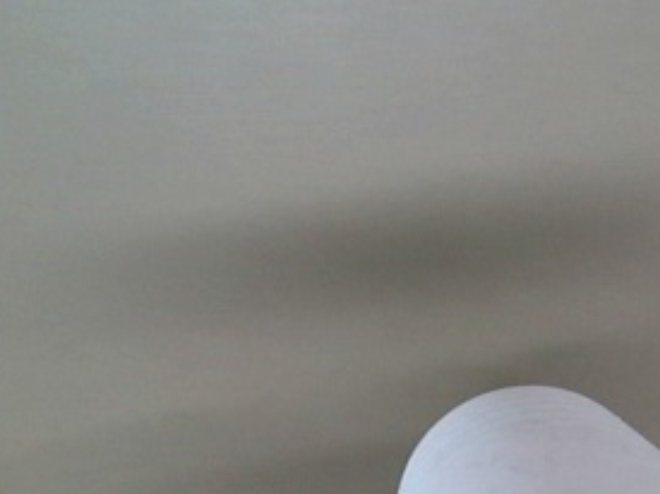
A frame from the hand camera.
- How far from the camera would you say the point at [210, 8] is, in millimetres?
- Around 272 mm.
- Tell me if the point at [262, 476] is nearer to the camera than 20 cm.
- No.
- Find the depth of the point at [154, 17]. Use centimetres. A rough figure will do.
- Around 27 cm.
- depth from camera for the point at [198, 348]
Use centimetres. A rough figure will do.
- Around 29 cm.
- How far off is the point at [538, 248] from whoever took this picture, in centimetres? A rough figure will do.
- Around 28 cm.
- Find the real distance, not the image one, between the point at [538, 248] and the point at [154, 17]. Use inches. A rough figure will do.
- Around 5 in.
